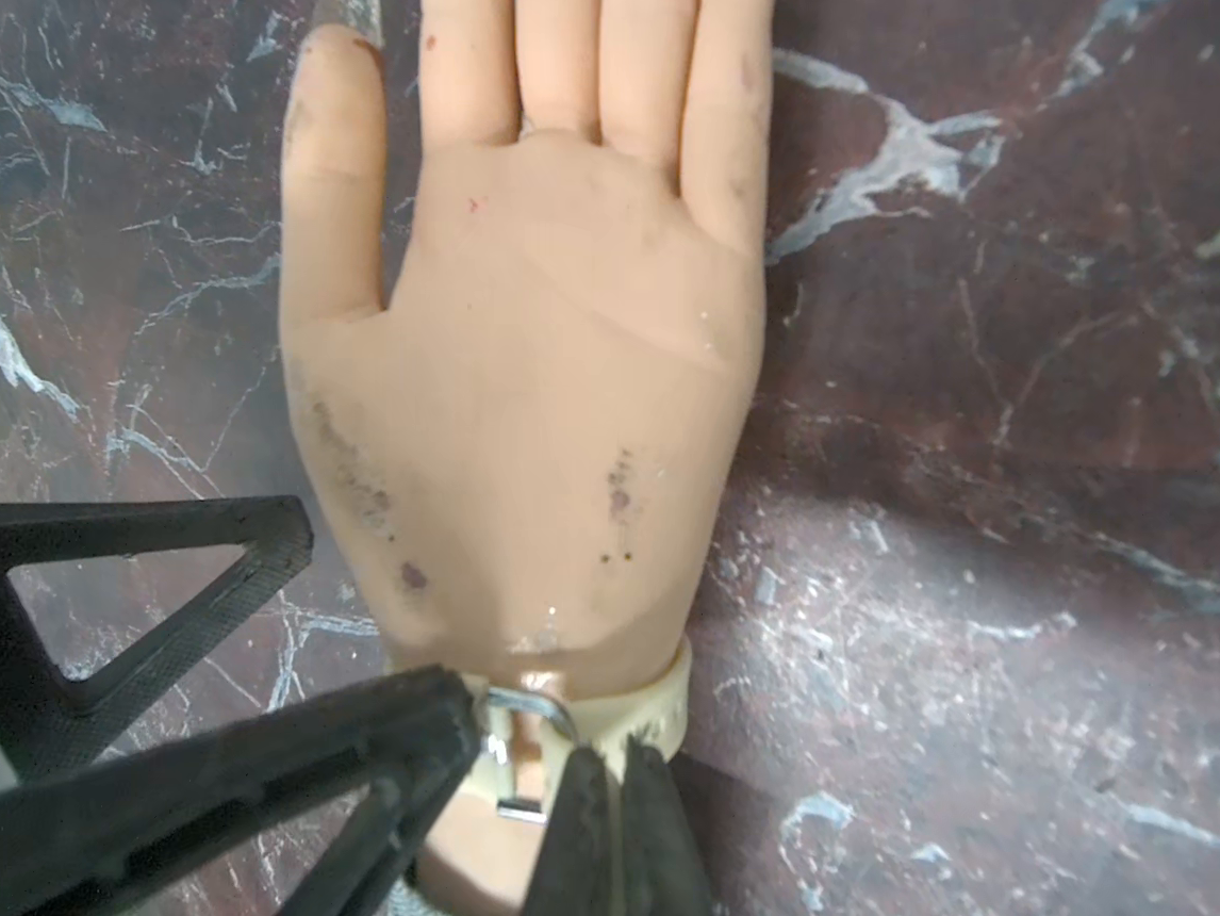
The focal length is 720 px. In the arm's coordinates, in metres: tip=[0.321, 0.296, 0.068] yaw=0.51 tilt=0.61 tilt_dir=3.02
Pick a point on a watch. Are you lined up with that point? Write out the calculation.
Watch: pixel (653, 704)
Where the gripper would land, going straight down: (751, 614)
Gap right in the picture: about -0.006 m
Gap up in the picture: about -0.003 m
Picture right, in the arm's axes = (cos(yaw), sin(yaw)) = (cos(0.51), sin(0.51)) = (0.873, 0.488)
Picture up, in the arm's axes = (-sin(yaw), cos(yaw)) = (-0.488, 0.873)
Move = gap right * picture right + gap up * picture up = -0.006 * (0.873, 0.488) + (-0.003) * (-0.488, 0.873) = (-0.004, -0.006) m
Target = tip + move = (0.321, 0.296) + (-0.004, -0.006) = (0.317, 0.290) m
Distance to move = sqrt((-0.004)^2 + (-0.006)^2) = 0.007 m
Lined up (within 0.02 m)? 0.007 < 0.02, so yes
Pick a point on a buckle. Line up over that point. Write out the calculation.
Buckle: pixel (529, 708)
Where the gripper would land, going straight down: (751, 614)
Gap right in the picture: about -0.022 m
Gap up in the picture: about -0.002 m
Picture right, in the arm's axes = (cos(yaw), sin(yaw)) = (cos(0.51), sin(0.51)) = (0.873, 0.488)
Picture up, in the arm's axes = (-sin(yaw), cos(yaw)) = (-0.488, 0.873)
Move = gap right * picture right + gap up * picture up = -0.022 * (0.873, 0.488) + (-0.002) * (-0.488, 0.873) = (-0.018, -0.012) m
Target = tip + move = (0.321, 0.296) + (-0.018, -0.012) = (0.303, 0.284) m
Distance to move = sqrt((-0.018)^2 + (-0.012)^2) = 0.022 m
Lined up before the move (within 0.02 m)? 0.022 >= 0.02, so no
